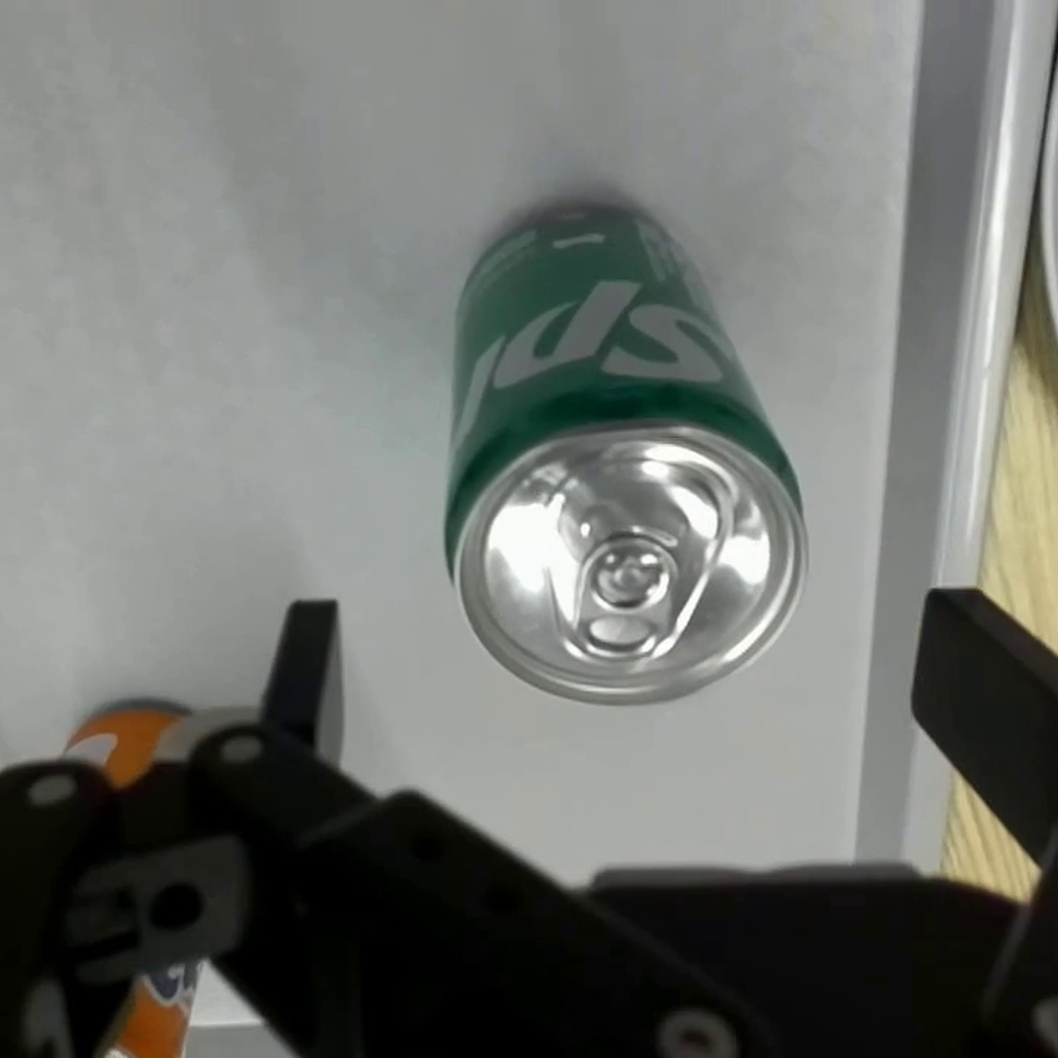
Question: Check this for me: is the green can at (x=614, y=425) narrower than 0.026 m?
a: Yes b: No
Answer: b

Question: Versus the green can at (x=614, y=425), is the tray at (x=66, y=384) closer or farther in camera depth?
a: closer b: farther
Answer: b

Question: In the photo, is the tray at (x=66, y=384) right or left of the green can at (x=614, y=425)?
a: right b: left
Answer: b

